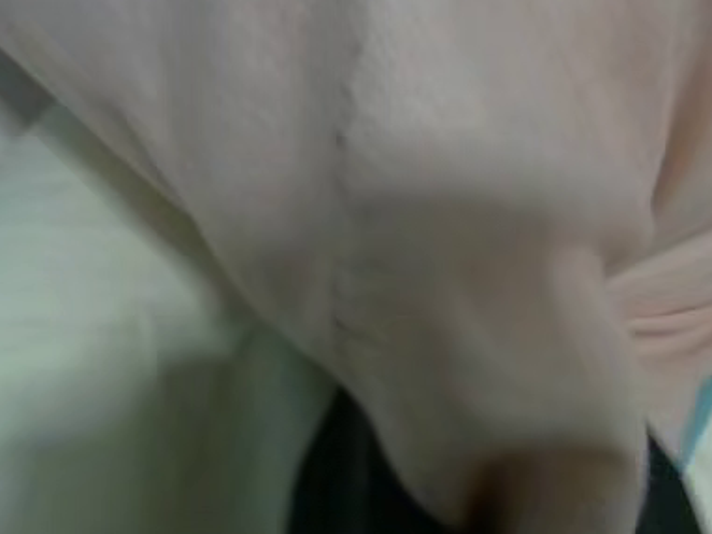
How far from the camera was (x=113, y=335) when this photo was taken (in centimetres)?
11.7

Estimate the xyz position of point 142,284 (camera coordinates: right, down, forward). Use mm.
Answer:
(-33, 3, 121)

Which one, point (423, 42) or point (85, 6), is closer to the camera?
point (423, 42)

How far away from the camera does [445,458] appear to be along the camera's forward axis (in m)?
0.06

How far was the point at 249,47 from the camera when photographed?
6.5 centimetres

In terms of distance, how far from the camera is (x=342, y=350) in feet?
0.22

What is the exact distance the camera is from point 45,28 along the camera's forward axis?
3.49 inches

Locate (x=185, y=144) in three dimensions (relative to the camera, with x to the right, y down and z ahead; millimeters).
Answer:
(-17, -12, 75)

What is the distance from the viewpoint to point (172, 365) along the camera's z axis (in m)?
0.11

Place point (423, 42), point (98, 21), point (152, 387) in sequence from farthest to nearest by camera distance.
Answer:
point (152, 387)
point (98, 21)
point (423, 42)

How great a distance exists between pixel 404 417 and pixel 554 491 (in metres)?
0.01

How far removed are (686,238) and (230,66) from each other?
0.206 feet

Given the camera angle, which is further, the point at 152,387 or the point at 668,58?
the point at 152,387

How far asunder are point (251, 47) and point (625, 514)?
49 mm

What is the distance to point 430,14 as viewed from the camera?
59 millimetres

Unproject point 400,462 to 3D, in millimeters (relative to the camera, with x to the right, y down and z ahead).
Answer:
(4, 17, 67)

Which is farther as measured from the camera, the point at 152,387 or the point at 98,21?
the point at 152,387

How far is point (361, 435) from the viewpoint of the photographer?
0.225ft

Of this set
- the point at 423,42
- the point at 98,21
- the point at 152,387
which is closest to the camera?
the point at 423,42

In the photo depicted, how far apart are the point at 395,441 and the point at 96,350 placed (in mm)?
65

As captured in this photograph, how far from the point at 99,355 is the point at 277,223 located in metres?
0.06

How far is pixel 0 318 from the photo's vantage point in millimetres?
119
